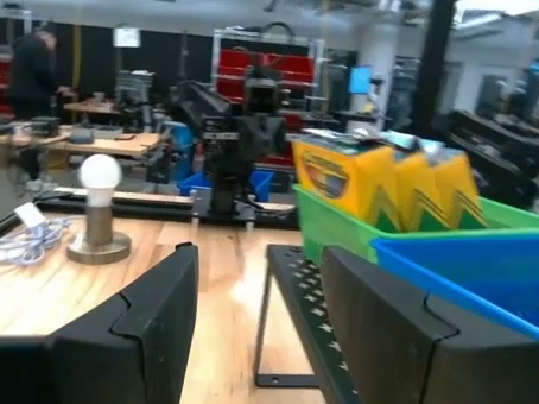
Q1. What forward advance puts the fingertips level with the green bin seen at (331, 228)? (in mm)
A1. approximately 141 millimetres

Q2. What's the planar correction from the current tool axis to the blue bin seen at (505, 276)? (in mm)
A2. right 161 millimetres, down 70 millimetres

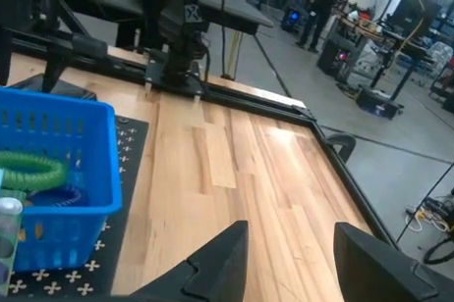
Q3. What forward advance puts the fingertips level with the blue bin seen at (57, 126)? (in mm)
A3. approximately 118 millimetres

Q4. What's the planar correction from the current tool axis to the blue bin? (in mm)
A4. left 154 millimetres, up 13 millimetres

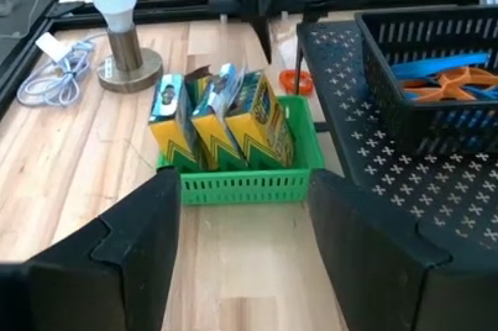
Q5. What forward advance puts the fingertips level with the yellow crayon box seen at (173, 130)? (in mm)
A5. approximately 237 millimetres

